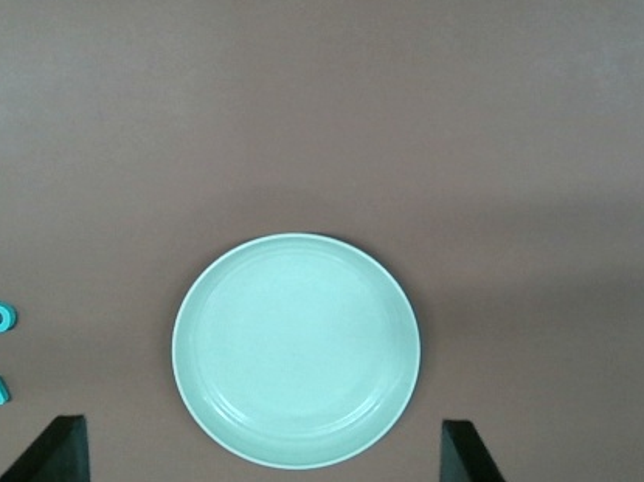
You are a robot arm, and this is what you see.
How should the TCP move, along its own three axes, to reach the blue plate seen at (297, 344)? right 0.004 m, down 0.088 m, forward 0.329 m
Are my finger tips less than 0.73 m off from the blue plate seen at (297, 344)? yes
